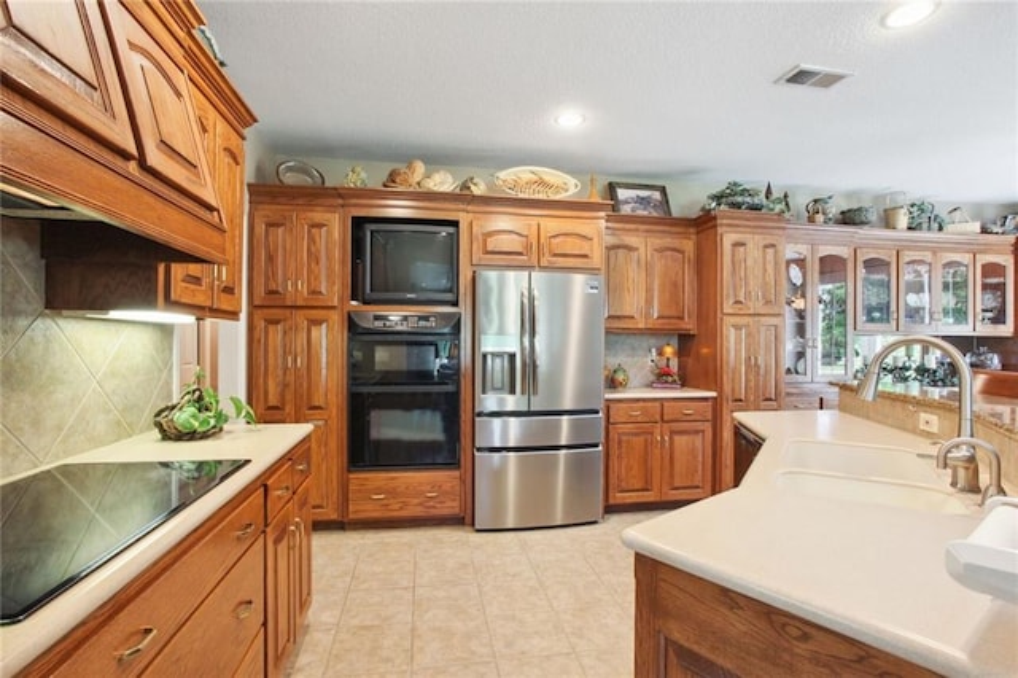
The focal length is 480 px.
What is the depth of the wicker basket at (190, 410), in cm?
171.3
